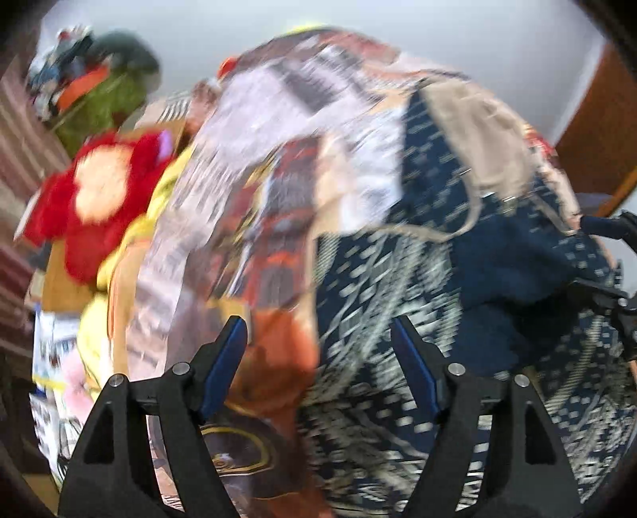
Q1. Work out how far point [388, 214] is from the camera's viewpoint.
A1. roughly 25.0 centimetres

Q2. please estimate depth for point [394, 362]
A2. roughly 19.7 centimetres

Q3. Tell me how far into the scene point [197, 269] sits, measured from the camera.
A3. roughly 19.7 centimetres

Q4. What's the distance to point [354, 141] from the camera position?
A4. roughly 27.7 centimetres

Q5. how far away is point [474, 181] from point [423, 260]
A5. roughly 13.1 centimetres

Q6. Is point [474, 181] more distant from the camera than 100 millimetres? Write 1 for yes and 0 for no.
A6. 1

